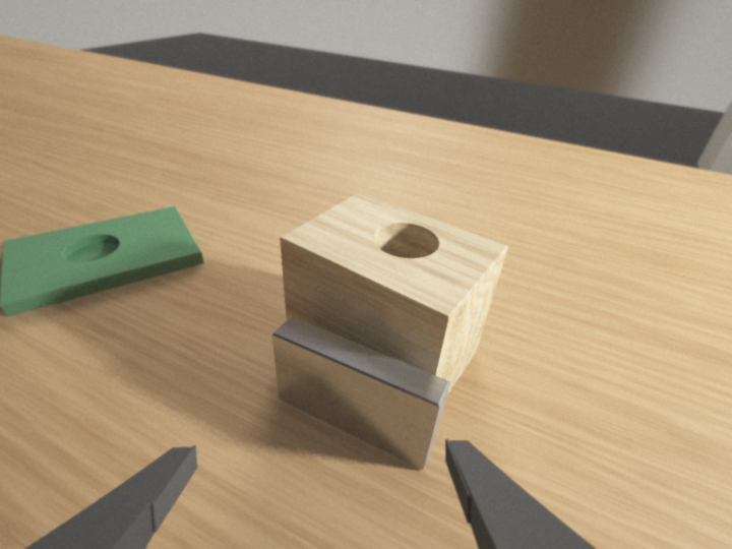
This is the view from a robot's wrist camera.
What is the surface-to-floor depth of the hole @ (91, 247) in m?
Approx. 0.007 m
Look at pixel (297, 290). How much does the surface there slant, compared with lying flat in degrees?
Approx. 90°
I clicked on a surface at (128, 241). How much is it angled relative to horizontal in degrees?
Approx. 0°
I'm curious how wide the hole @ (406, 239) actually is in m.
Approx. 0.029 m
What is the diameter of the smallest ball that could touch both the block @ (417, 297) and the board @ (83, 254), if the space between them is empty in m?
Approx. 0.095 m
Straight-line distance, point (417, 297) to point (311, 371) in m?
Approx. 0.054 m
